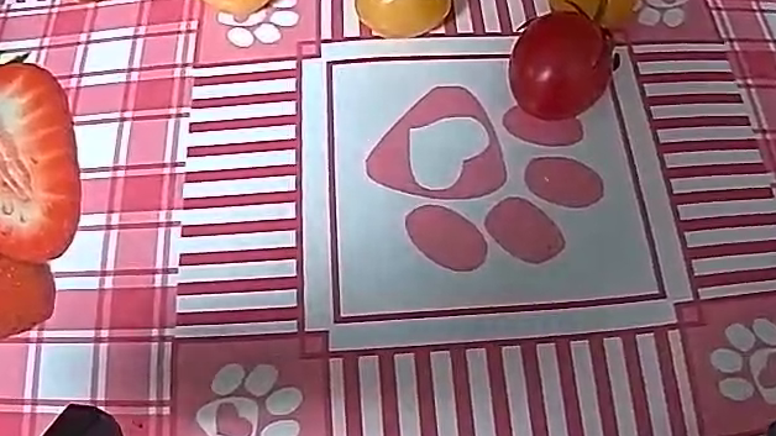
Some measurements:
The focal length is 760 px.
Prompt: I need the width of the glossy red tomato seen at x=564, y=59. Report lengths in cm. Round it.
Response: 2 cm

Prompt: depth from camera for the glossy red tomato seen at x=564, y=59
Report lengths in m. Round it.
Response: 0.15 m

